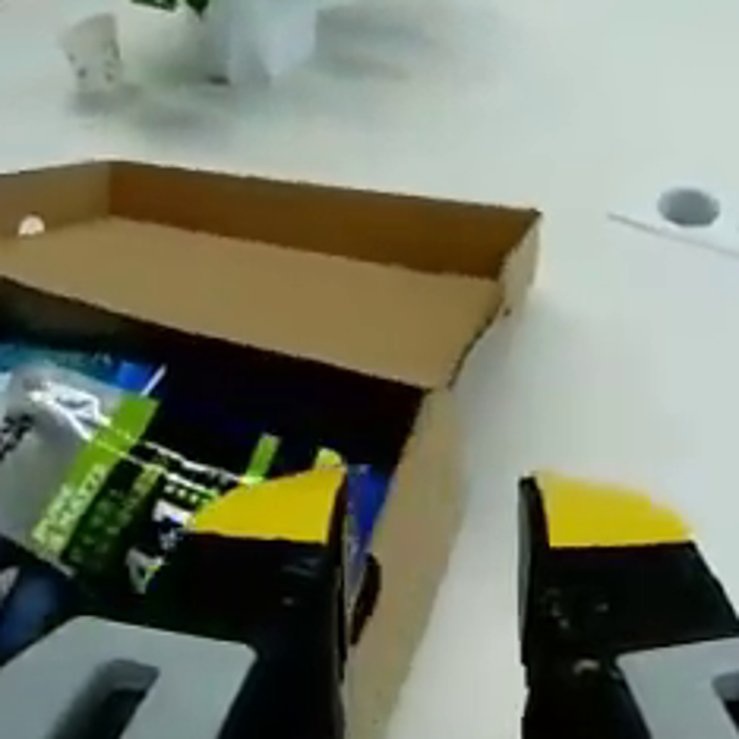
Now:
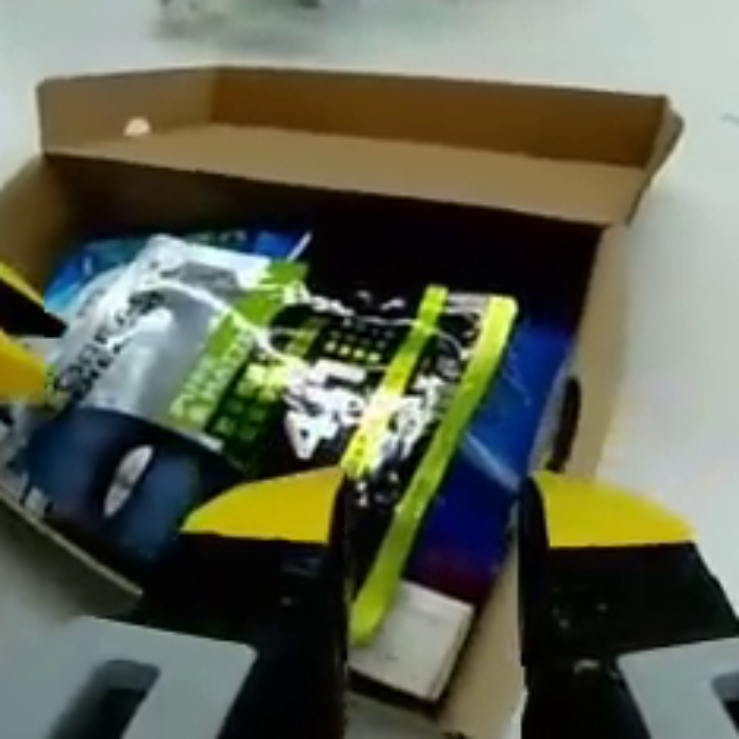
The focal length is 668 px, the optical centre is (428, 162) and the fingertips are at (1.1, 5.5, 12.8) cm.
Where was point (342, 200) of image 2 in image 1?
[189, 338]
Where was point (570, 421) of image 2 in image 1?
[368, 602]
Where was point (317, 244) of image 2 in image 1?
[170, 378]
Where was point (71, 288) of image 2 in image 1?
out of view
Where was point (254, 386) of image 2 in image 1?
[103, 519]
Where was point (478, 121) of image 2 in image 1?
[353, 229]
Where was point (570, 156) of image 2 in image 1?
[438, 269]
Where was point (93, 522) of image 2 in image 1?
out of view
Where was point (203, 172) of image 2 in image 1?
[73, 298]
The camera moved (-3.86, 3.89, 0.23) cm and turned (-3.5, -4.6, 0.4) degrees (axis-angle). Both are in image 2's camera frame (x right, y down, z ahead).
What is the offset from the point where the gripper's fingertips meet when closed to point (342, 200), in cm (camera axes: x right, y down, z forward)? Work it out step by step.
In image 1: (189, 338)
Lens distortion: too large to triangulate
Depth ≈ 24.5 cm
Right of the camera = (x - centre x) · depth / focal length = (342 - 428) · 24.5 / 668 = -3.2 cm
Down from the camera = (y - centre y) · depth / focal length = (200 - 162) · 24.5 / 668 = 1.4 cm
From the fingertips = (right, down, depth) - fingertips = (-3.2, 1.4, 24.5) - (1.1, 5.5, 12.8) = (-4.3, -4.1, 11.7) cm
Between the fingers? no
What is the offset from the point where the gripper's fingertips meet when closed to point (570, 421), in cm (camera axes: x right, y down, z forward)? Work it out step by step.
In image 1: (368, 602)
Lens distortion: too large to triangulate
Depth ≈ 15.8 cm
Right of the camera ≈ 3.6 cm
Down from the camera ≈ 6.6 cm
From the fingertips = (right, down, depth) - fingertips = (3.6, 6.6, 15.8) - (1.1, 5.5, 12.8) = (2.5, 1.1, 3.0) cm
Between the fingers? no
